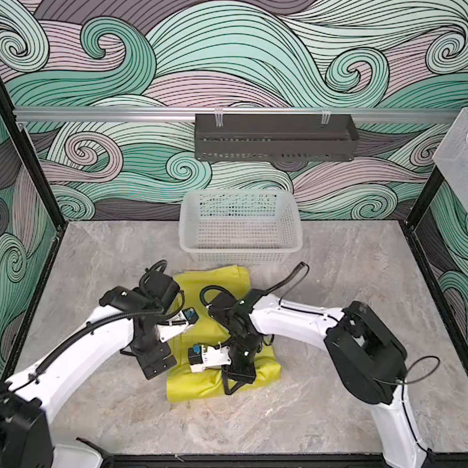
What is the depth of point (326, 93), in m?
0.949
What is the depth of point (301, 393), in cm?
87.7
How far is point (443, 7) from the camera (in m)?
0.792
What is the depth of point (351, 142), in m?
0.931
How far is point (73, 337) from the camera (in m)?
0.503
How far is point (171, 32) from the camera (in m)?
0.840
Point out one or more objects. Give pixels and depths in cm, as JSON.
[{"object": "white plastic mesh basket", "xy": [260, 224], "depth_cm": 121.5}]
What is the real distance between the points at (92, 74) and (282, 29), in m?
0.463
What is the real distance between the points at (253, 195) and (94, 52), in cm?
59.7
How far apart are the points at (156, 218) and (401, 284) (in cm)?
79.6
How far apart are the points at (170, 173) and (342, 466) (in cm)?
88.3
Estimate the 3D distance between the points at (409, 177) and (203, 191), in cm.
64.4
